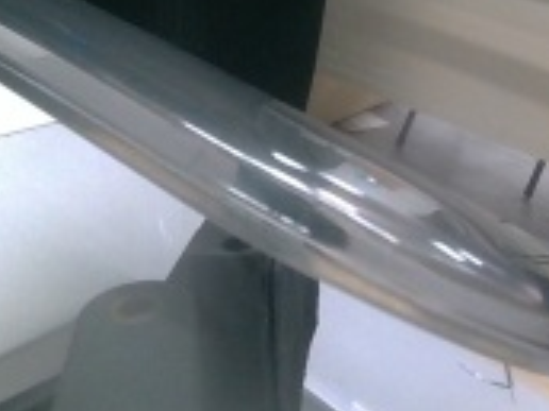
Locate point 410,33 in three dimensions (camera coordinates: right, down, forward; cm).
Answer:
(31.4, -39.9, 155.7)

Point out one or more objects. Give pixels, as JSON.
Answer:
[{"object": "lid", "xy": [209, 135]}]

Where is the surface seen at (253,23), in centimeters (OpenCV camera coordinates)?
(-3.9, -37.1, 141.8)

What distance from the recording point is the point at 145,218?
33.8 centimetres

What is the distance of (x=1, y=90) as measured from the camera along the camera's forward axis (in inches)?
21.63

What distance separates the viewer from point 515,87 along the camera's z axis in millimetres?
1421

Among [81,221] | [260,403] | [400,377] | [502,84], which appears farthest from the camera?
[502,84]

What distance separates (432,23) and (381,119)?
675 millimetres

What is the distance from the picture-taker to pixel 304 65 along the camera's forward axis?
1.380 meters

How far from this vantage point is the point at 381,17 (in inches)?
62.87

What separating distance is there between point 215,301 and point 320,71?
5.823 ft

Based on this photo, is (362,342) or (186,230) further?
(186,230)

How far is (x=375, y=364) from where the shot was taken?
274mm

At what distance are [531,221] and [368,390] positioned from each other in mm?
1525

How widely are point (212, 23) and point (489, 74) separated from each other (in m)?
0.608

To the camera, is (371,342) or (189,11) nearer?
(371,342)

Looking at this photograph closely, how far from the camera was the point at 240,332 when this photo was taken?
0.076 m

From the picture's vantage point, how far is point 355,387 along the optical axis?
289 millimetres
